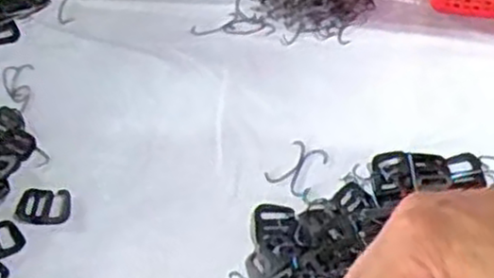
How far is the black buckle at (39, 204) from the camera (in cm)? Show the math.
Endpoints: (16, 206), (71, 208)
True size: about 3.5 cm
Size in pixels = sqrt((71 - 16)^2 + (208 - 206)^2) = 55 px
Focal length: about 750 px
Distance = focal length * true size / size in pixels = 750 * 3.5 / 55 = 47.7 cm
